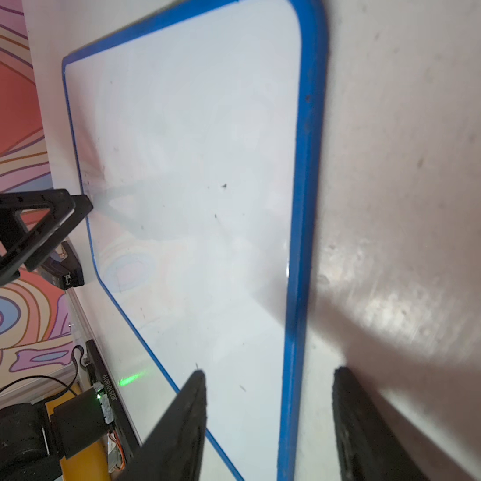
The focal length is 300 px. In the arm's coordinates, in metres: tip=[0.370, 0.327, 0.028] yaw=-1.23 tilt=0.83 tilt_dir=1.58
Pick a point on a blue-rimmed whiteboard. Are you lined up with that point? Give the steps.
Blue-rimmed whiteboard: at (196, 91)
Spot straight below the gripper: (314, 357)
Gap right in the picture ~ -0.056 m
Gap up in the picture ~ 0.091 m
Picture right, in the arm's axes = (cos(yaw), sin(yaw)) = (cos(-1.23), sin(-1.23)) = (0.334, -0.942)
Picture up, in the arm's axes = (-sin(yaw), cos(yaw)) = (0.942, 0.334)
Move = gap right * picture right + gap up * picture up = -0.056 * (0.334, -0.942) + 0.091 * (0.942, 0.334) = (0.067, 0.083) m
New position = tip + move = (0.370, 0.327) + (0.067, 0.083) = (0.437, 0.410) m
Distance to move = sqrt(0.067**2 + 0.083**2) = 0.107 m
Lined up (within 0.02 m)? 0.107 >= 0.02, so no
